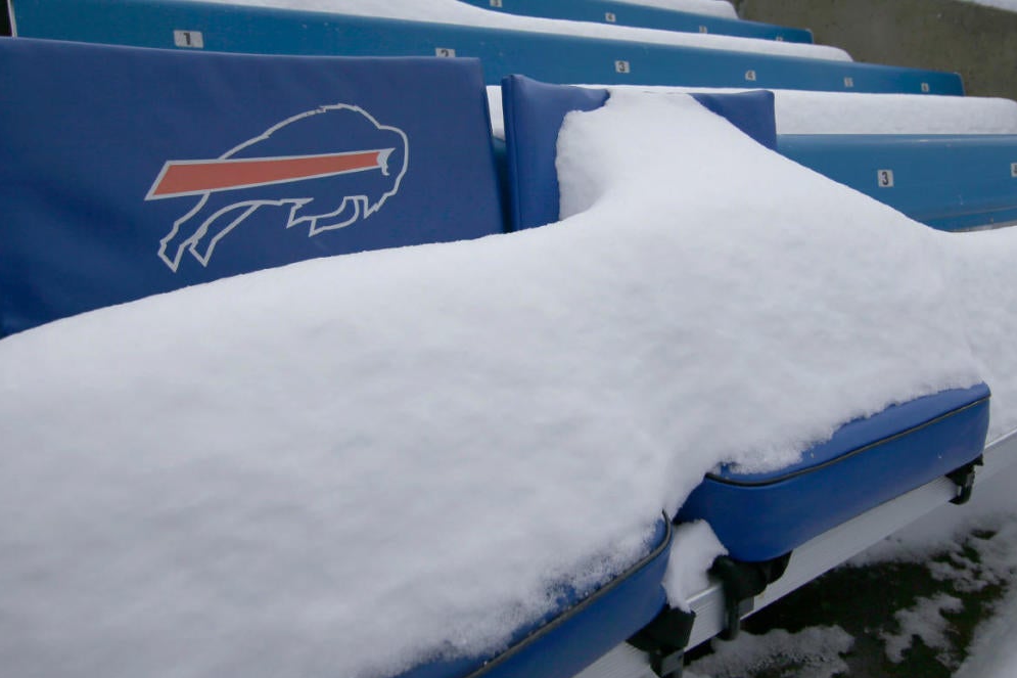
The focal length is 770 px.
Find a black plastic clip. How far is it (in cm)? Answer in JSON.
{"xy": [743, 586], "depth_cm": 52.2}
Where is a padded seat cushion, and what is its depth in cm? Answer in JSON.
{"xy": [211, 166], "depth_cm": 61.7}
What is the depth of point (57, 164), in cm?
56.6
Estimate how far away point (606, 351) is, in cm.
49.8
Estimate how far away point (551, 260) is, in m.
0.51
